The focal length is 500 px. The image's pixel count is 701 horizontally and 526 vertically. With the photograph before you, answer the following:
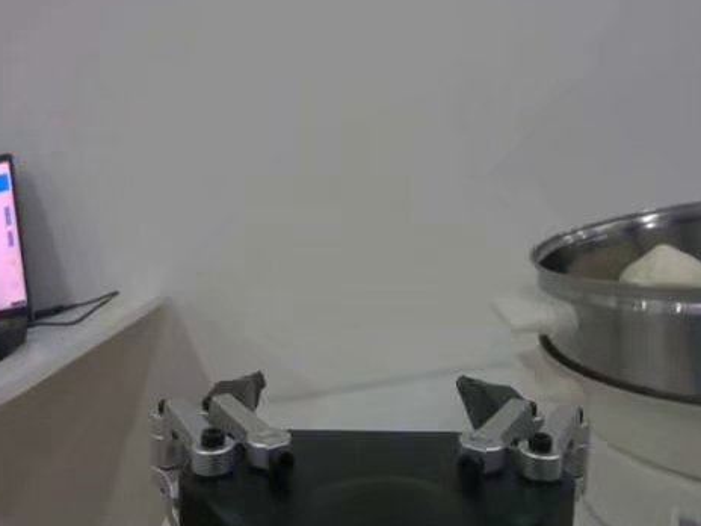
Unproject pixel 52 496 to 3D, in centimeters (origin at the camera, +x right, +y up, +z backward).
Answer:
(-52.1, -40.6, -85.2)

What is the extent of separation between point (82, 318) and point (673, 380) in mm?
667

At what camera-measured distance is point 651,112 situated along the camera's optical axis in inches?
25.21

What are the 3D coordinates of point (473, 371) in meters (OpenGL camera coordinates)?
(0.178, -0.156, -0.724)

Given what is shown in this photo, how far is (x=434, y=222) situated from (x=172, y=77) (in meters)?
0.42

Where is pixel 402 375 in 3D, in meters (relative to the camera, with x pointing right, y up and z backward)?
(0.078, -0.168, -0.746)

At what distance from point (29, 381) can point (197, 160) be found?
37.1 centimetres

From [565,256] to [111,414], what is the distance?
0.73 m

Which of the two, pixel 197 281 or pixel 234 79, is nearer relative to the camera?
pixel 234 79

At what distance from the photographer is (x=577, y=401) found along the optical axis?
370 mm

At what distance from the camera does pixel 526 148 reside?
0.67m

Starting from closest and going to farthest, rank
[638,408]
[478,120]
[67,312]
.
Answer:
[638,408], [478,120], [67,312]

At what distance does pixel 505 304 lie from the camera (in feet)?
1.33

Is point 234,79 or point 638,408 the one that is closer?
point 638,408

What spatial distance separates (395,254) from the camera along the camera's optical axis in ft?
2.35

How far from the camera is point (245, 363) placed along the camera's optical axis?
77.1 centimetres

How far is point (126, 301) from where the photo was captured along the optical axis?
0.72 meters

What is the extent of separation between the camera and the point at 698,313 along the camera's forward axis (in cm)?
28.5

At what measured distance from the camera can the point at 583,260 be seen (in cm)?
47.9

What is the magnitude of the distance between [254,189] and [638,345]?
54.0 centimetres

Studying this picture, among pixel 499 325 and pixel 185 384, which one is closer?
pixel 499 325

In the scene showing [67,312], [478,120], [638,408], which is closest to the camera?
[638,408]

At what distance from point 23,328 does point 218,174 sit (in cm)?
32.0
